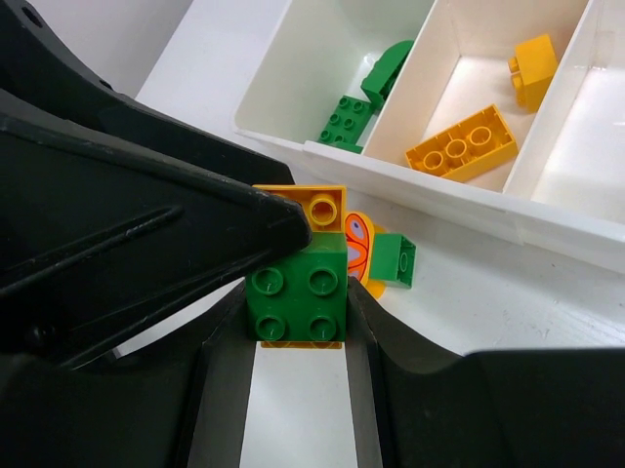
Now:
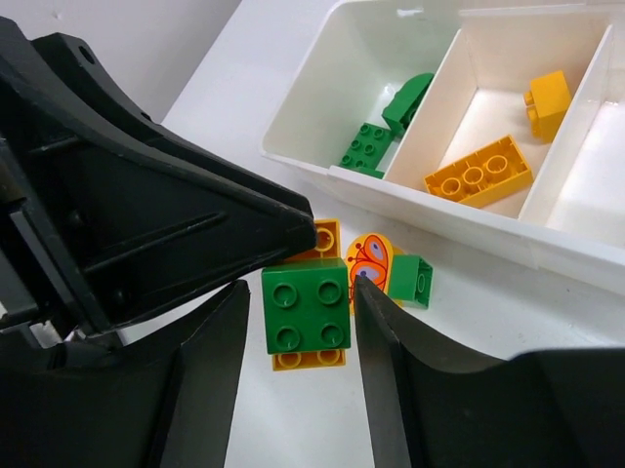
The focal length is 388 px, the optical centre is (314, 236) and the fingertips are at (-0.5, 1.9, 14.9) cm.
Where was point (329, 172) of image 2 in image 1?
[306, 148]
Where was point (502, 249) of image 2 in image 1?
[486, 224]
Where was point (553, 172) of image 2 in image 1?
[538, 143]
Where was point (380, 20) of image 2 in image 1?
out of view
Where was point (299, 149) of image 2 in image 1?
[274, 125]
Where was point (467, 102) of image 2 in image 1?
[449, 71]
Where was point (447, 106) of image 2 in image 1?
[429, 76]
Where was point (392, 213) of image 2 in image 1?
[372, 189]
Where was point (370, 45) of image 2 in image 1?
[347, 11]
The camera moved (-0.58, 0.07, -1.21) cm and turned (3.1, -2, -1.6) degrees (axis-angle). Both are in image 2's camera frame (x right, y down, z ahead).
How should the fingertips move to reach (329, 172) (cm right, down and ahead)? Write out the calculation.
Match in image 1: (306, 148)
Lens distortion: small
Without the rotation = (306, 148) rotated by (-3.1, 2, 1.6) degrees = (322, 170)
Disparity in x = 322 - 329 = -7 px, too small to triangulate
Depth by eye ≈ 24.3 cm
Right of the camera = (x - centre x) × depth / focal length = (329 - 314) × 24.3 / 388 = 0.9 cm
Down from the camera = (y - centre y) × depth / focal length = (172 - 236) × 24.3 / 388 = -4.0 cm
From the fingertips = (right, down, depth) - fingertips = (0.9, -4.0, 24.3) - (-0.5, 1.9, 14.9) = (1.4, -5.9, 9.4) cm
Between the fingers? no
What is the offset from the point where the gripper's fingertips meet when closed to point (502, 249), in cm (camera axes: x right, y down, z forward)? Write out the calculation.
Match in image 1: (486, 224)
Lens distortion: small
Without the rotation = (486, 224) rotated by (-3.1, 2, 1.6) degrees = (502, 250)
Disparity in y = 250 - 249 = 1 px, too small to triangulate
Depth by eye ≈ 22.8 cm
Right of the camera ≈ 11.2 cm
Down from the camera ≈ 0.7 cm
From the fingertips = (right, down, depth) - fingertips = (11.2, 0.7, 22.8) - (-0.5, 1.9, 14.9) = (11.7, -1.2, 7.9) cm
Between the fingers? no
